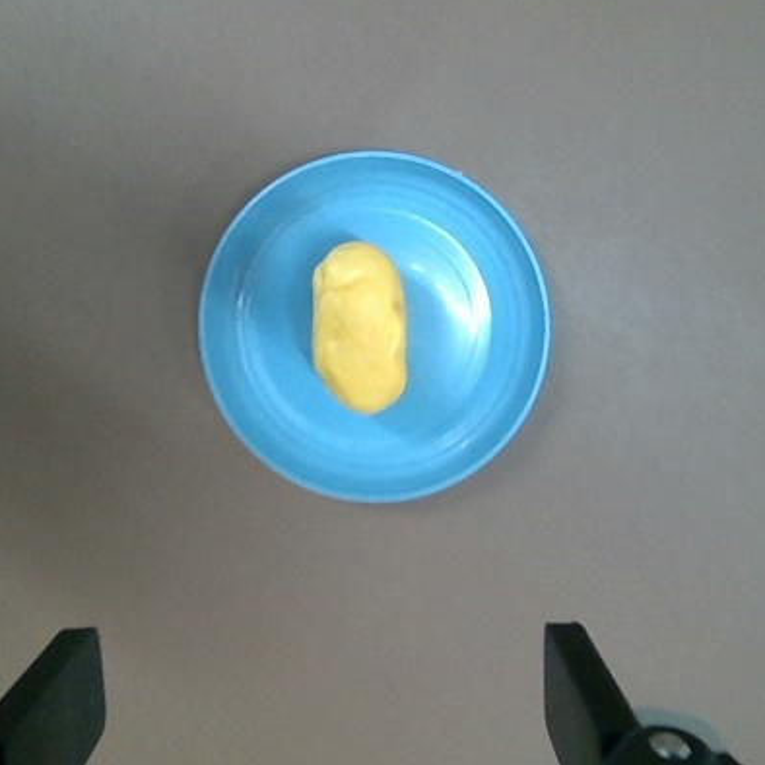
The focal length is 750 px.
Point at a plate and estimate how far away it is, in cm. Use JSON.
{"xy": [486, 315], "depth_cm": 42.7}
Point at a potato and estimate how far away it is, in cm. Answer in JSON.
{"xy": [358, 329], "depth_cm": 38.7}
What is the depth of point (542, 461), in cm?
44.5
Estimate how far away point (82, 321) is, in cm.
45.6
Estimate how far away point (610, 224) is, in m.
0.423
